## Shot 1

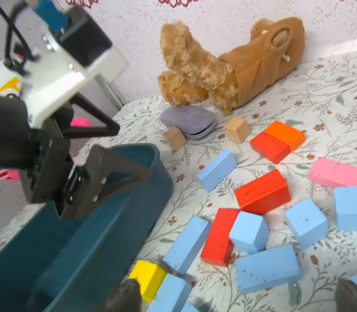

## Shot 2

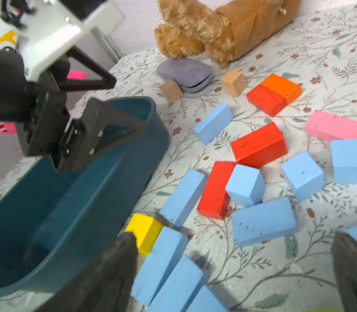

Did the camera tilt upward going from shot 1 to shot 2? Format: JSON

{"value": "no"}

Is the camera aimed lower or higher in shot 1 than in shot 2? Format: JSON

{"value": "higher"}

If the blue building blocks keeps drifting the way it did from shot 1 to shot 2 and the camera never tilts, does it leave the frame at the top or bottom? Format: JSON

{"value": "top"}

